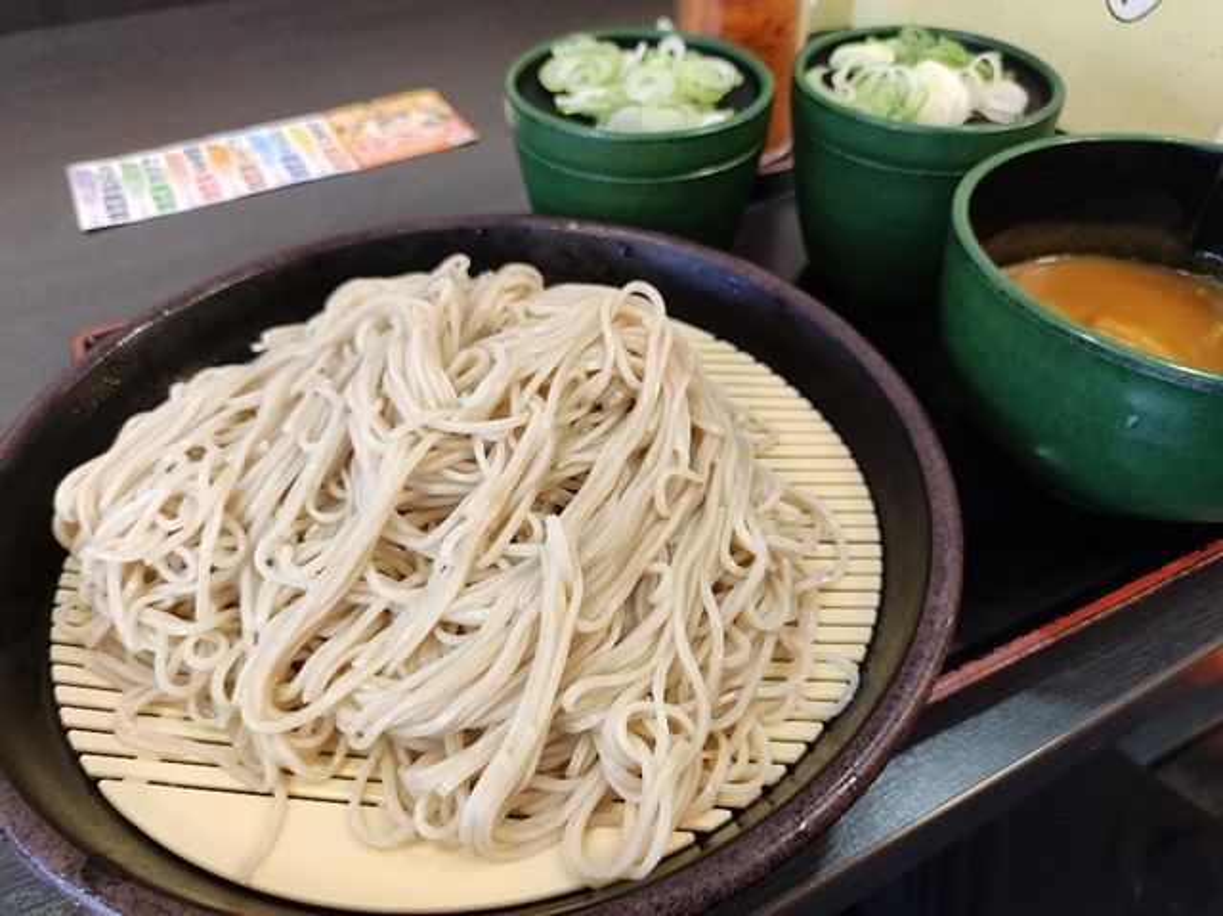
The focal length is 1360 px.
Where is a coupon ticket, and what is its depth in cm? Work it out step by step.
Position in the image: (262, 157)
Edges: (75, 199), (457, 115)
Size in the image = √((457 - 75)² + (199 - 115)²) = 391 px
Actual size ≈ 16.5 cm
Depth = focal length · actual size / size in the image = 1360 · 16.5 / 391 = 57.4 cm
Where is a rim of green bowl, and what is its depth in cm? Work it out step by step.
Position in the image: (654, 39)
Edges: (503, 90), (774, 83)
Size in the image = √((774 - 503)² + (90 - 83)²) = 271 px
Actual size ≈ 9.1 cm
Depth = focal length · actual size / size in the image = 1360 · 9.1 / 271 = 45.7 cm
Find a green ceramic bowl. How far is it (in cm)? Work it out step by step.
Position in the image: (1055, 358)
Edges: (1048, 140), (1120, 511)
Size in the image = √((1120 - 1048)² + (511 - 140)²) = 378 px
Actual size ≈ 10.2 cm
Depth = focal length · actual size / size in the image = 1360 · 10.2 / 378 = 36.7 cm
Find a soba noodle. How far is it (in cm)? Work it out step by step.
Position in the image: (461, 567)
Edges: (54, 521), (816, 612)
Size in the image = √((816 - 54)² + (612 - 521)²) = 767 px
Actual size ≈ 19.4 cm
Depth = focal length · actual size / size in the image = 1360 · 19.4 / 767 = 34.4 cm
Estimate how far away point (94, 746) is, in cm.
32.2
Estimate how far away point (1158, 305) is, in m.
0.389
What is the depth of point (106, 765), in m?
0.318
